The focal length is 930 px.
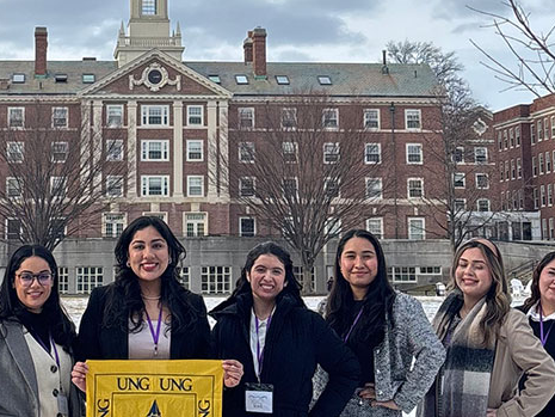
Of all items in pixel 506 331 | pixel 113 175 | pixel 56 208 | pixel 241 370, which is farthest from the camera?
pixel 113 175

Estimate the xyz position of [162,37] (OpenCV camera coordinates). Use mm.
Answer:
(-8561, -12540, 69437)

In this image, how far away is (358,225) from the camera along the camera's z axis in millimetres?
50034

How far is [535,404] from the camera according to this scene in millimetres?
4862

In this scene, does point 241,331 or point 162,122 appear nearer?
point 241,331

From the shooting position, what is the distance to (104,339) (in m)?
4.14

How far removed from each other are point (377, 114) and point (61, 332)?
198 feet

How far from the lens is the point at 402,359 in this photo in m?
4.69

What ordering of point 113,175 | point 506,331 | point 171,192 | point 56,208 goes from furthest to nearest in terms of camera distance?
point 171,192 → point 113,175 → point 56,208 → point 506,331

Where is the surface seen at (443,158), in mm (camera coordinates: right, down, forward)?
(10434, -3103, 61649)

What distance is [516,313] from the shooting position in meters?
5.09

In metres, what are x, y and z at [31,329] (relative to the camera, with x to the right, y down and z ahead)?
(-1.14, 0.56, 4.20)

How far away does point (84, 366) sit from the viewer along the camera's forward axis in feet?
13.3

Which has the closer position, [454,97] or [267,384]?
[267,384]

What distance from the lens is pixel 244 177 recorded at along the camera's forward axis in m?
47.9

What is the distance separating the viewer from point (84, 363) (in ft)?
13.3

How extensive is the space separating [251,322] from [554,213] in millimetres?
71335

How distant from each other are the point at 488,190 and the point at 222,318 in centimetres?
7565

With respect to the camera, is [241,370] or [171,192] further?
[171,192]

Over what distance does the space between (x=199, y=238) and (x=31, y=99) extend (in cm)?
1633

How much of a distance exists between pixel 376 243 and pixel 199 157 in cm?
5696

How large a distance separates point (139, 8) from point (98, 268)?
85.0ft

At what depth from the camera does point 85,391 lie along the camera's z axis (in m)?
4.03
